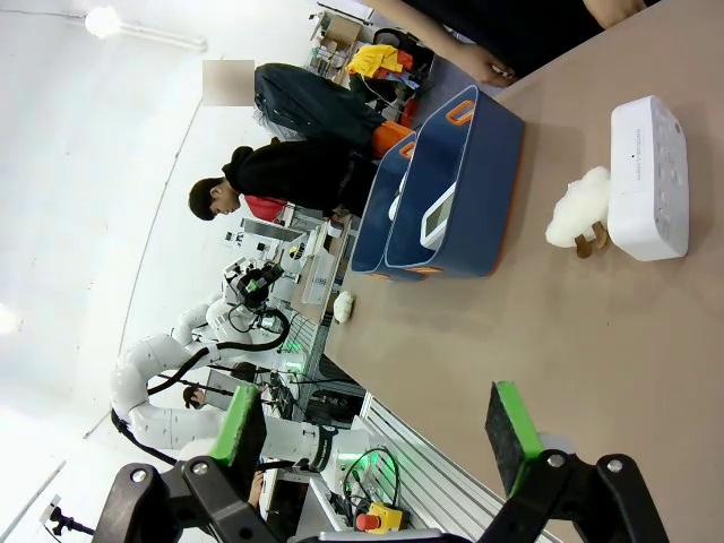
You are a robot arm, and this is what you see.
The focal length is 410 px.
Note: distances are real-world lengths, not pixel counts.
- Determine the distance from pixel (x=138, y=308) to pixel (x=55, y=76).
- Roughly 3.25 meters.
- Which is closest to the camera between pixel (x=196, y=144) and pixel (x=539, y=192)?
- Pixel (x=539, y=192).
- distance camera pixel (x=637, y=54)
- Roughly 0.35 meters.
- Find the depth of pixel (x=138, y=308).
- Roughly 4.62 meters.
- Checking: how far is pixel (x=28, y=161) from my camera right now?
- Roughly 3.70 meters.
